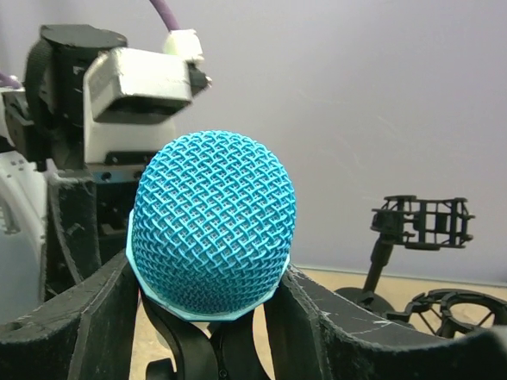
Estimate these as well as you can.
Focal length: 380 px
**Question:** Starting from the middle of the photo, should the arm slide right or left to avoid the black shock-mount stand at pixel column 403, row 227?
**Answer:** left

**Question:** As a diptych made by cutting this image in two, which panel omits the part of the black shock-mount stand at pixel column 403, row 227, left or right?
**Answer:** left

